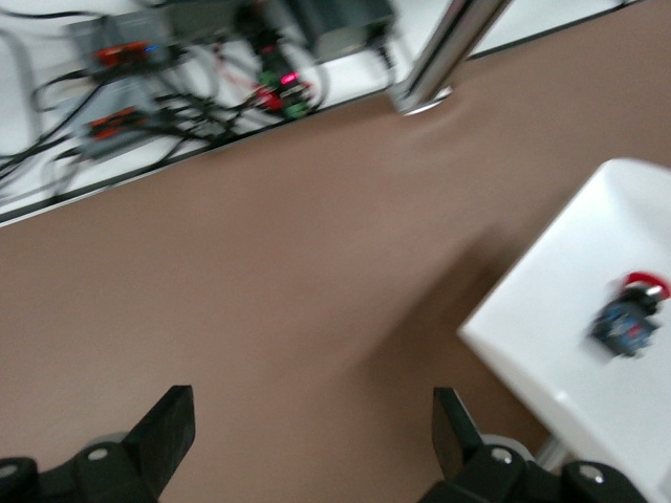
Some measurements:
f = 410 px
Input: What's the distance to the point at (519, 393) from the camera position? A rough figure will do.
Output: It's about 35 cm away.
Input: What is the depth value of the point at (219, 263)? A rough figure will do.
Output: 47 cm, roughly.
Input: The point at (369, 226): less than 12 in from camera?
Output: No
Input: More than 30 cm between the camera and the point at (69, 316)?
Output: Yes
